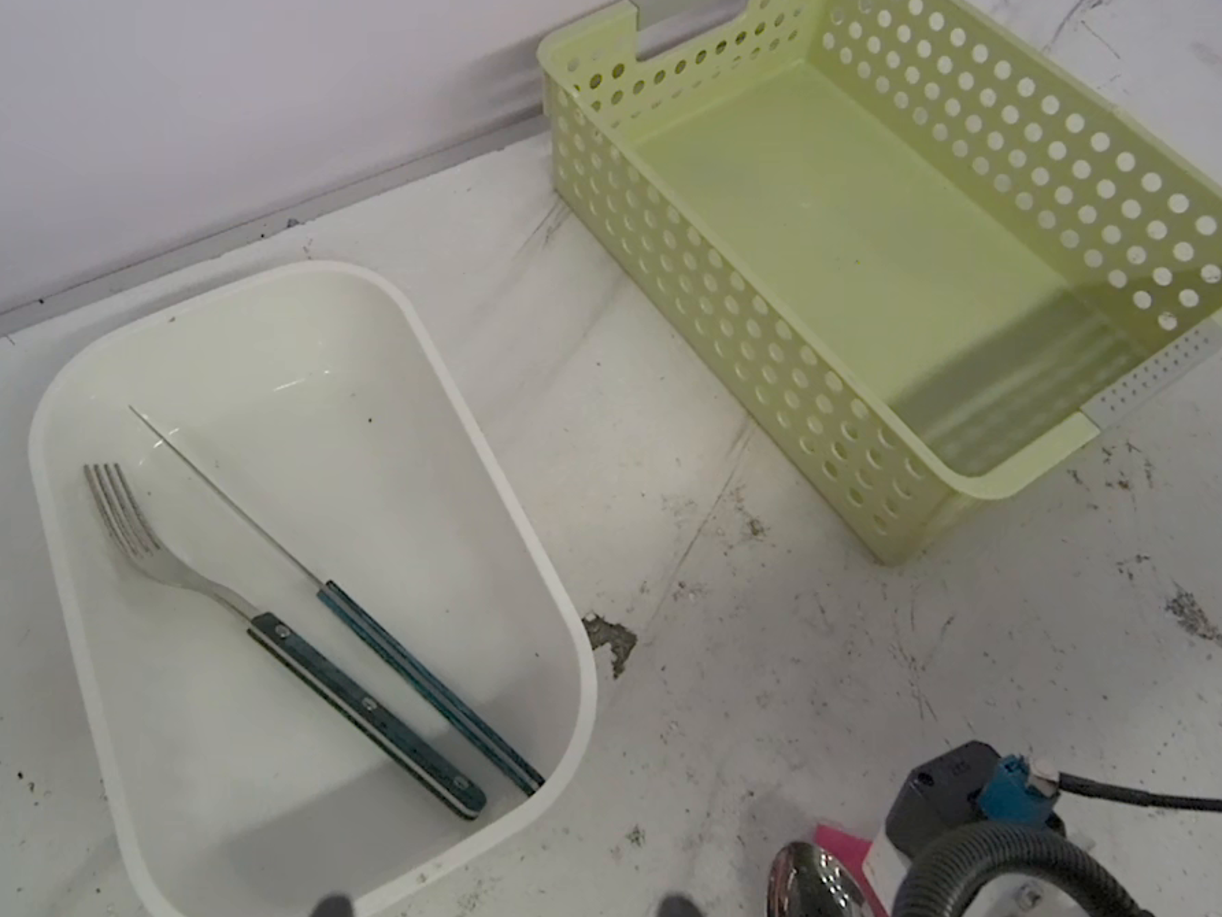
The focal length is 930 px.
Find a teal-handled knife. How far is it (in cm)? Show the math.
Position in the image: (367, 628)
Edge pixels: (131, 404), (537, 788)
Apparent size = √((537 - 131)² + (788 - 404)²) = 559 px
Physical size ≈ 23.8 cm
Distance = focal length · physical size / apparent size = 930 · 23.8 / 559 = 39.6 cm
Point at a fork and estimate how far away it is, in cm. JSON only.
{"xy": [121, 514], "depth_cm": 40.5}
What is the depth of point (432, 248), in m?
0.51
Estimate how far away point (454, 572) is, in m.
0.40
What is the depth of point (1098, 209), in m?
0.46
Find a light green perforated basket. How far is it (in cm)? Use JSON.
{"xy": [943, 262], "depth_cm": 49.5}
